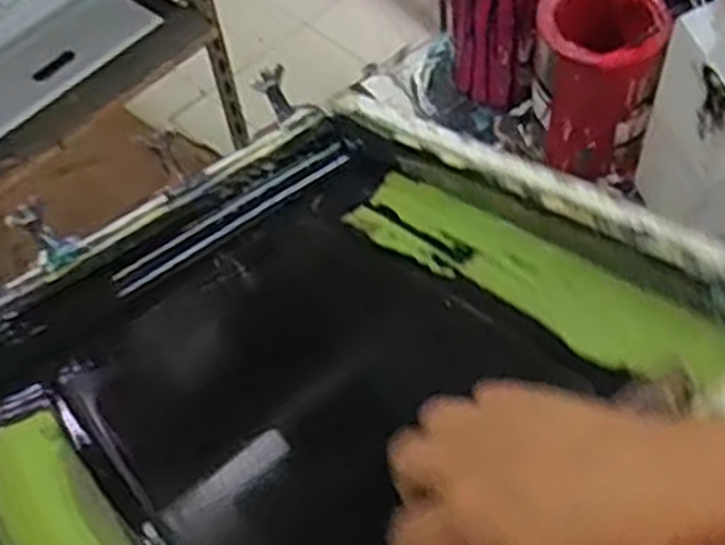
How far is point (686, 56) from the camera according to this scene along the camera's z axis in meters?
0.665

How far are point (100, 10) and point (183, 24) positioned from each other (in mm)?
135

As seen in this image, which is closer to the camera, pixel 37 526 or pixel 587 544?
pixel 587 544

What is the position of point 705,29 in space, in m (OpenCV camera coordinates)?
(0.250, -0.177, 0.647)

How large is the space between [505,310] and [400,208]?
178 mm

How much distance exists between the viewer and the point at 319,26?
234.4cm

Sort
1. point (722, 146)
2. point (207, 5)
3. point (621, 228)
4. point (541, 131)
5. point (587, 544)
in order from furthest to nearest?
point (207, 5) → point (541, 131) → point (722, 146) → point (621, 228) → point (587, 544)

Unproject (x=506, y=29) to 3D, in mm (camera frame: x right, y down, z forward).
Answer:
(135, -223, 847)

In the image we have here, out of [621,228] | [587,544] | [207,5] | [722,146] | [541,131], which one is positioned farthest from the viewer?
[207,5]

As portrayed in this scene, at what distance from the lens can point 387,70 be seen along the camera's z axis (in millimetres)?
963

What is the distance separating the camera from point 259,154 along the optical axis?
0.843 m

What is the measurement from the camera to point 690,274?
521 millimetres

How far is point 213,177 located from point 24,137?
2.391ft

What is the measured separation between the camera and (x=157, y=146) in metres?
0.828

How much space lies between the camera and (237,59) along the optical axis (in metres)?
2.196

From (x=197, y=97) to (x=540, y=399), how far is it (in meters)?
1.932

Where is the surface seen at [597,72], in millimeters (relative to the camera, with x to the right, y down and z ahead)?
(186, -158, 712)

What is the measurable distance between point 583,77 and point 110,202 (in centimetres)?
142.5

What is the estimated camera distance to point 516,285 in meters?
0.625

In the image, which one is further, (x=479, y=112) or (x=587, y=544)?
(x=479, y=112)

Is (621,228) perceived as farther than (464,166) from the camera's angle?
No

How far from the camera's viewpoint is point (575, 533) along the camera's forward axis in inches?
12.74

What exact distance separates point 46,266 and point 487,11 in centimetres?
43.7
